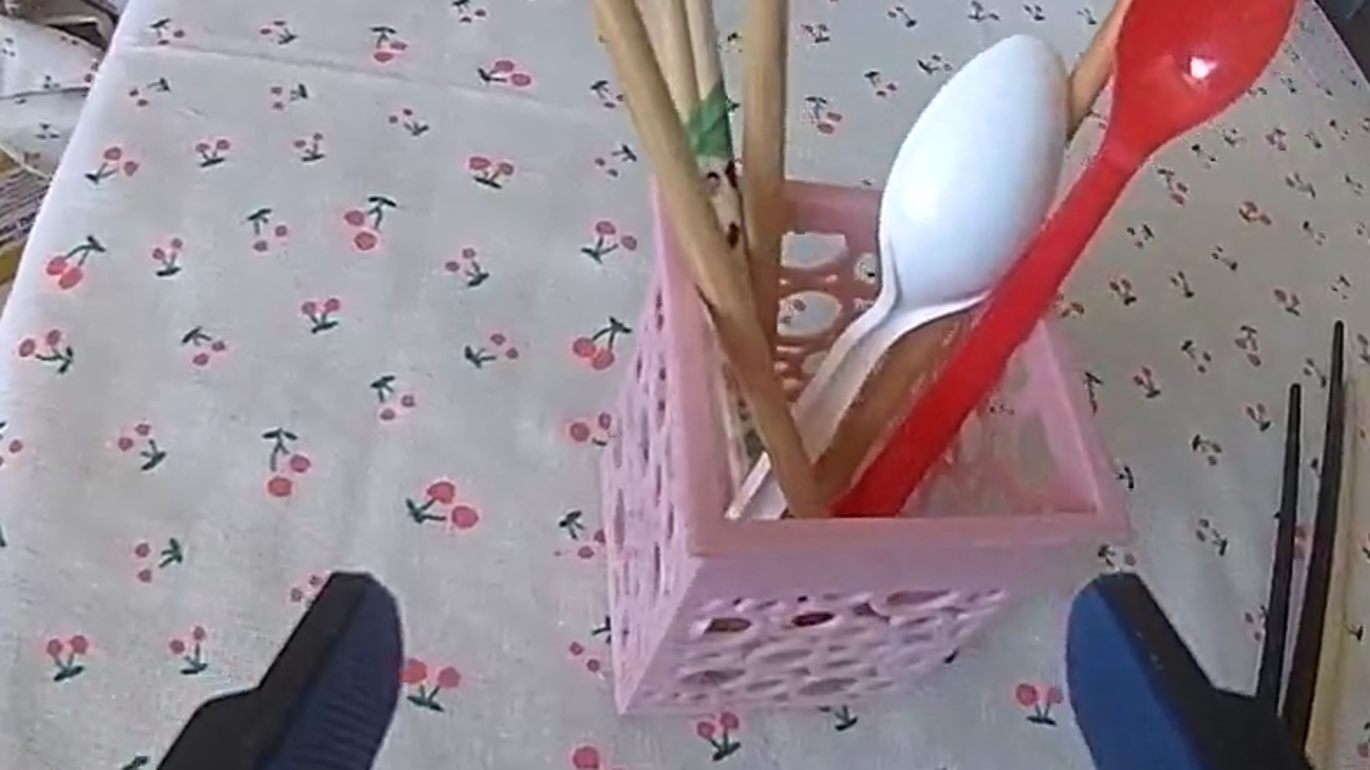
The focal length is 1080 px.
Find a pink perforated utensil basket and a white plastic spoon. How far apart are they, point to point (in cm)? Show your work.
Pink perforated utensil basket: at (723, 615), depth ≈ 18.3 cm
White plastic spoon: at (975, 172), depth ≈ 18.2 cm
Difference in the image plane ≈ 8.8 cm
Depth difference = 18.3 - 18.2 = 0.1 cm
Straight-line distance = √(difference in the image plane² + depth difference²) = √(8.8² + 0.1²) = 8.8 cm
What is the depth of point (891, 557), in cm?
16.6
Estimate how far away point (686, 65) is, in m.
0.178
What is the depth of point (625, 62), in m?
0.157
